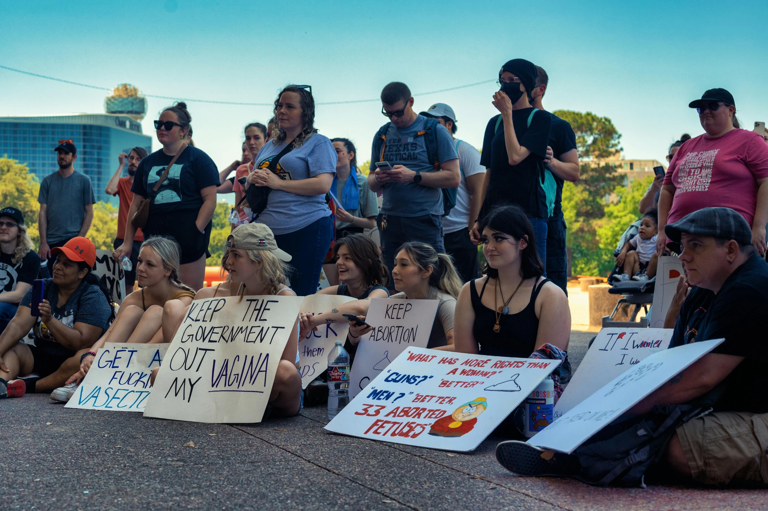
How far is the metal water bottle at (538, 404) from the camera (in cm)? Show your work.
Endpoints: (550, 378), (526, 437)
Physical span ~ 28.4 cm
Apparent span = sqrt((550 - 526)**2 + (437 - 378)**2) = 64 px
Focal length ~ 760 px
Depth = focal length * physical span / apparent span = 760 * 28.4 / 64 = 337.2 cm
